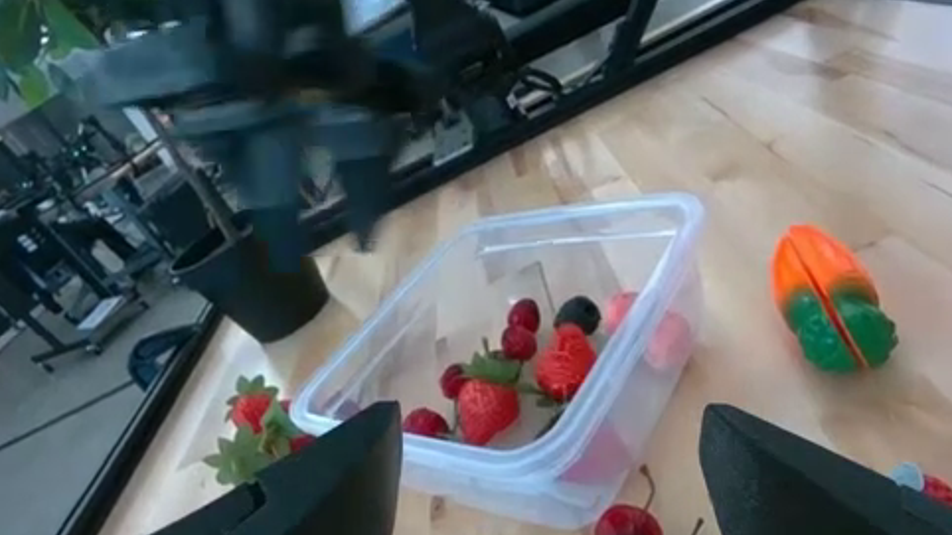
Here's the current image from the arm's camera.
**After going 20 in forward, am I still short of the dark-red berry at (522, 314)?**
Nope.

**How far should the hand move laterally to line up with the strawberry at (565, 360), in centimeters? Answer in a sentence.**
To line the gripper up with the strawberry at (565, 360), it needs to move 2.3 cm right.

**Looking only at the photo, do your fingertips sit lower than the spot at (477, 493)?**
Nope.

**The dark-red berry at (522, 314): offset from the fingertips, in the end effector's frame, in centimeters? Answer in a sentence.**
In the gripper's own frame, the offset from the fingertips to the dark-red berry at (522, 314) is 0.4 cm right, 6.8 cm down and 24.7 cm forward.

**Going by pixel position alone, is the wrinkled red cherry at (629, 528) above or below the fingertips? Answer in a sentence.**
The wrinkled red cherry at (629, 528) appears below the fingertips in the picture.

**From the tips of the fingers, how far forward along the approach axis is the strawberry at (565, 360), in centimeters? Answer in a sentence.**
Depth-wise, along the approach, the strawberry at (565, 360) lies in front of the fingers by 18.5 cm.

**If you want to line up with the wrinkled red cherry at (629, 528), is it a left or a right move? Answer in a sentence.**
In the photo, the wrinkled red cherry at (629, 528) is found to the right of the gripper.

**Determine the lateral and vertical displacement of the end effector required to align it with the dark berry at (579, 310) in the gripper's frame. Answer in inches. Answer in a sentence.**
To line the gripper up with the dark berry at (579, 310) in its own frame, it should move 1.4 in right and 2.3 in down.

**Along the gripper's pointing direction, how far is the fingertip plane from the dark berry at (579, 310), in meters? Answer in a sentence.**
The remaining forward travel before the fingers are even with the dark berry at (579, 310) is 0.230 m.

